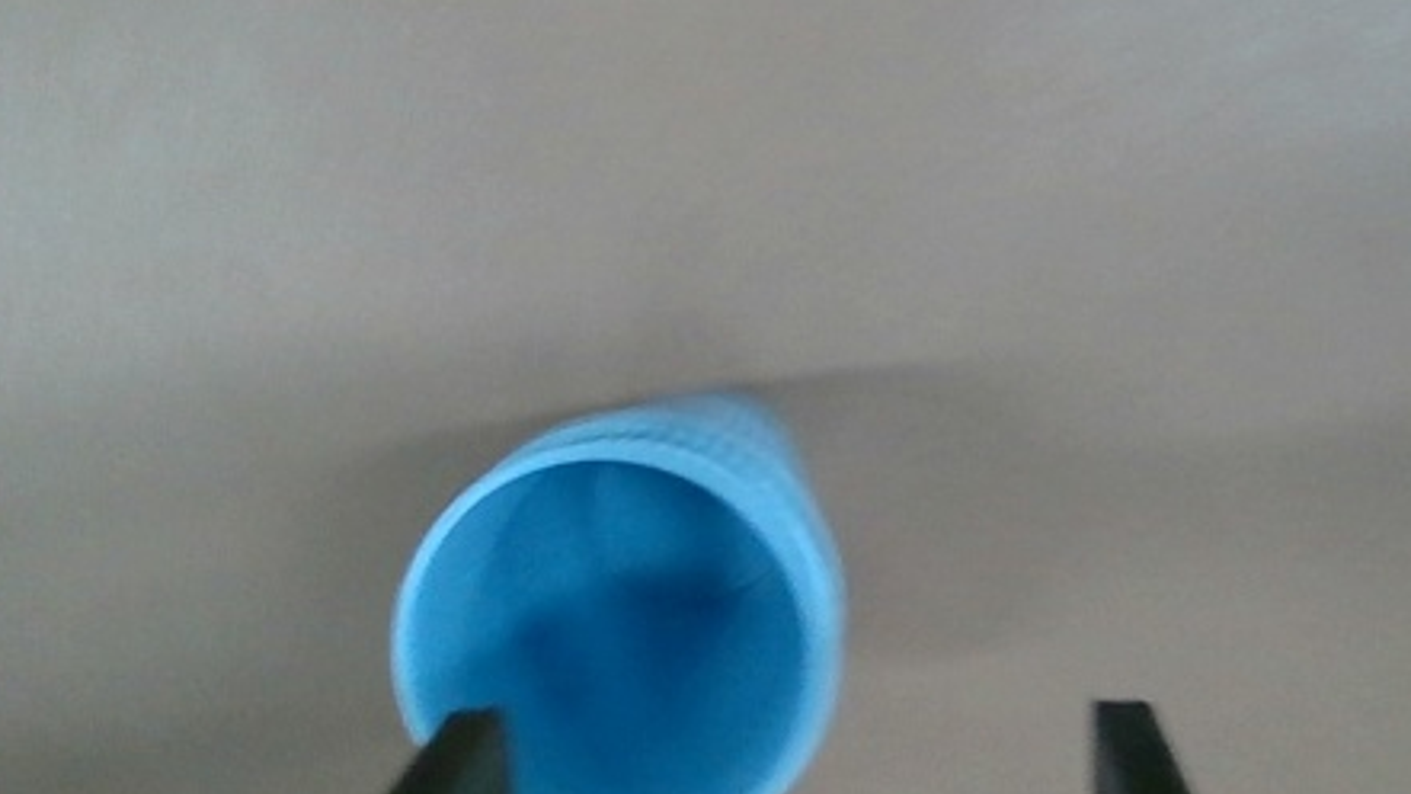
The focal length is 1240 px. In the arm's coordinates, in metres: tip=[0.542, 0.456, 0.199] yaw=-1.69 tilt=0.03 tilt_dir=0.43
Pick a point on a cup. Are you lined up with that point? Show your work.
Cup: pixel (631, 587)
Going straight down, the gripper lands at: (852, 439)
Offset right in the picture ≈ -0.060 m
Offset up in the picture ≈ -0.035 m
Picture right, in the arm's axes = (cos(yaw), sin(yaw)) = (cos(-1.69), sin(-1.69)) = (-0.119, -0.993)
Picture up, in the arm's axes = (-sin(yaw), cos(yaw)) = (0.993, -0.119)
Move = offset right × picture right + offset up × picture up = -0.060 × (-0.119, -0.993) + (-0.035) × (0.993, -0.119) = (-0.028, 0.064) m
Goal = tip + move = (0.542, 0.456) + (-0.028, 0.064) = (0.514, 0.520) m
Length of the move = √((-0.028)² + 0.064²) = 0.070 m
Lined up (within 0.02 m)? 0.070 ≥ 0.02, so no
